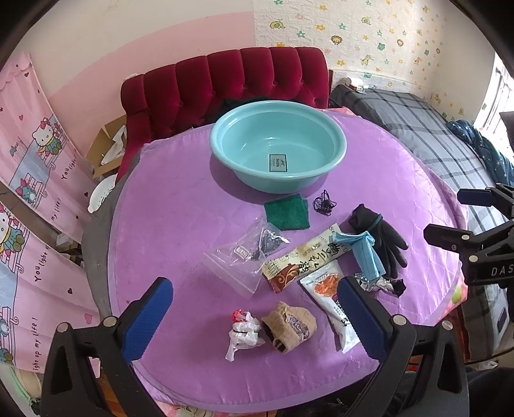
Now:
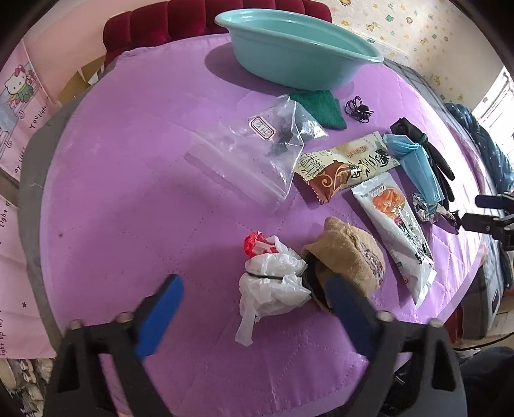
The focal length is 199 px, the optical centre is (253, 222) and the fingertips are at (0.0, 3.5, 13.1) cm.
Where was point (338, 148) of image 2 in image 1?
[297, 248]
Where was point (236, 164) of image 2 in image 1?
[228, 273]
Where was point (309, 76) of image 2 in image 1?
[283, 187]
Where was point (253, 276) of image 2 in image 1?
[235, 331]
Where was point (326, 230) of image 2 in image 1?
[273, 310]
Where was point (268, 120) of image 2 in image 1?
[245, 246]
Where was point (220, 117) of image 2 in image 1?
[221, 231]
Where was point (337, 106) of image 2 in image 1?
[305, 207]
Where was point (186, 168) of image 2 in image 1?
[204, 269]
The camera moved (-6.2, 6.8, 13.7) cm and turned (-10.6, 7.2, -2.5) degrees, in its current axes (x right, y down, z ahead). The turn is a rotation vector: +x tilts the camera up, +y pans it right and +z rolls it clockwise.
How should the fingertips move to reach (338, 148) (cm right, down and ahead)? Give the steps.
Match in image 1: (297, 248)
Lens distortion: too large to triangulate
Depth: about 19.6 cm
Right of the camera: about 9.5 cm
Down from the camera: about -8.2 cm
Offset = (right, down, depth) - fingertips = (9.5, -8.2, 19.6) - (0.0, 3.5, 13.1) = (9.5, -11.7, 6.5) cm
Is that point where the fingertips would close? no
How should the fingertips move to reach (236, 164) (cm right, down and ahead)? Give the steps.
Match in image 1: (228, 273)
Lens distortion: too large to triangulate
Depth: about 15.3 cm
Right of the camera = (x - centre x) * depth / focal length = (236 - 253) * 15.3 / 199 = -1.3 cm
Down from the camera = (y - centre y) * depth / focal length = (164 - 222) * 15.3 / 199 = -4.5 cm
Offset = (right, down, depth) - fingertips = (-1.3, -4.5, 15.3) - (0.0, 3.5, 13.1) = (-1.3, -8.0, 2.2) cm
Is that point where the fingertips would close? no
